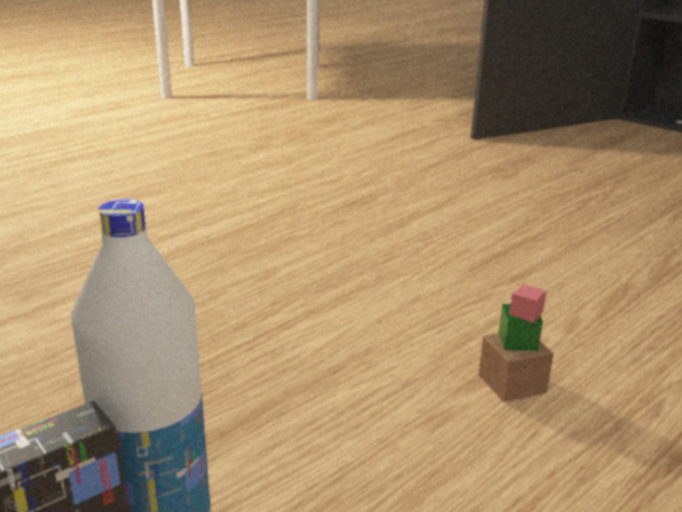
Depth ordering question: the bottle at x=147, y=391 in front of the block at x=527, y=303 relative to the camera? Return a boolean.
True
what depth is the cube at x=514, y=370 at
82.7 centimeters
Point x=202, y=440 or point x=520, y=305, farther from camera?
Point x=520, y=305
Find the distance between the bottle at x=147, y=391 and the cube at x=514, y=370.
43.8 centimeters
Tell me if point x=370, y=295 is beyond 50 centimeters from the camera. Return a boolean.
True
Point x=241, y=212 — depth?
131.4 centimeters
